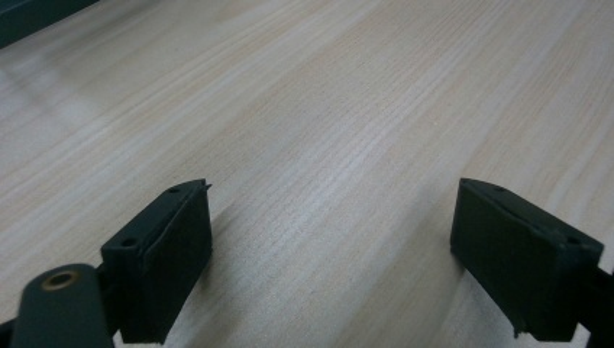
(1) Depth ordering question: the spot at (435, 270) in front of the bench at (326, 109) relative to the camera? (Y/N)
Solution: Y
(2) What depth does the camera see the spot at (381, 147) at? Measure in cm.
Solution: I'd estimate 12.2 centimeters.
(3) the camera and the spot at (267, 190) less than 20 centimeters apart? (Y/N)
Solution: Y
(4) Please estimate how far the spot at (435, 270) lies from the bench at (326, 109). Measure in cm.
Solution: I'd say 7.3 centimeters.
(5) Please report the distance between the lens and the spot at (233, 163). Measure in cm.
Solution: Roughly 11.8 centimeters.
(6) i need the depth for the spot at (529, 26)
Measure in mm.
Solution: Depth: 160 millimeters.
